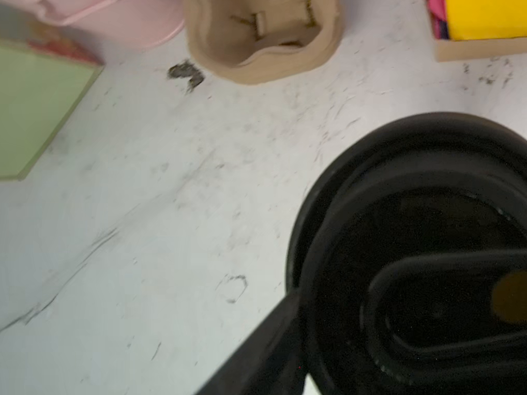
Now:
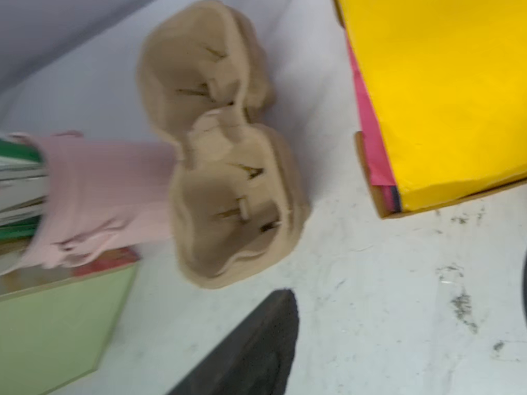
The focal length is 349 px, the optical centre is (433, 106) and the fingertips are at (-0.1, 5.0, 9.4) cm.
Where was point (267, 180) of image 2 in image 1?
out of view
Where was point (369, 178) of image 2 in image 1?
[427, 2]
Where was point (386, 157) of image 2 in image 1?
out of view
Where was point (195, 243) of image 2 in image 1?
[210, 32]
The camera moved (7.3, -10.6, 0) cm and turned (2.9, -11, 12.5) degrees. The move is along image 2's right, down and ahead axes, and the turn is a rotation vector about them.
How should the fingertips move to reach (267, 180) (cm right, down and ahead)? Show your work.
In image 1: out of view, so can't triangulate
Estimated depth ≈ 26.3 cm
Right of the camera ≈ -12.6 cm
Down from the camera ≈ 5.2 cm
From the fingertips = (right, down, depth) - fingertips = (-12.6, 5.2, 26.3) - (-0.1, 5.0, 9.4) = (-12.5, 0.2, 16.9) cm
Is that point where the fingertips would close? no
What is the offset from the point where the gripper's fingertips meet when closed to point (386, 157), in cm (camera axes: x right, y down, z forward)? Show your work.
In image 1: out of view, so can't triangulate
Estimated depth ≈ 25.3 cm
Right of the camera ≈ -3.4 cm
Down from the camera ≈ 3.5 cm
From the fingertips = (right, down, depth) - fingertips = (-3.4, 3.5, 25.3) - (-0.1, 5.0, 9.4) = (-3.3, -1.5, 15.9) cm
Is that point where the fingertips would close? no
